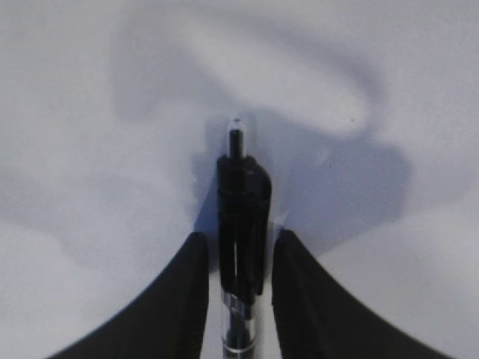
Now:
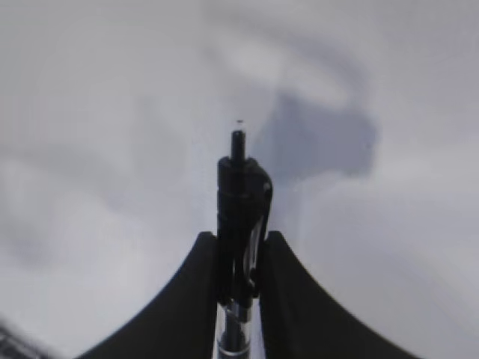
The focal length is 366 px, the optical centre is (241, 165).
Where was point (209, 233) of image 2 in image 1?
on the gripper
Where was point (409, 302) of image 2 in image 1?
[385, 291]
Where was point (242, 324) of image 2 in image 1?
moved
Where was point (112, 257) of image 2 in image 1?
[19, 261]
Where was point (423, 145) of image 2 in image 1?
[394, 97]
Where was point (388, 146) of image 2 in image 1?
[351, 101]
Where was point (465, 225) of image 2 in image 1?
[449, 196]
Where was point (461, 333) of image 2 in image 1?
[448, 323]
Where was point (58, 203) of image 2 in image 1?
out of view
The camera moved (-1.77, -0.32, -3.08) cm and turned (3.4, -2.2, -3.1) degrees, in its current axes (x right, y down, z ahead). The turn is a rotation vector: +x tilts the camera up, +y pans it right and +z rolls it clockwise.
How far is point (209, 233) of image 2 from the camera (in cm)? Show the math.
Same point in image 1: it moves with the camera, so can't triangulate
Depth by eye ≈ 11.4 cm
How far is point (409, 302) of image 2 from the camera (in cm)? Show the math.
Same point in image 1: (385, 291)
Lens distortion: small
With the camera's turn undone = (385, 291) rotated by (-3.4, 2.2, 3.1) degrees = (397, 326)
Disparity in y = 326 − 302 = 24 px
Pixels from centre = 326 − 165 = 161 px
Depth = (focal length × move down − pixels from centre × move ahead) ÷ disparity = (366 × (-0.32) − 161 × (-3.08)) ÷ 24 = (-117.12 − (-495.88)) ÷ 24 = 378.76 ÷ 24 = 15.8 cm
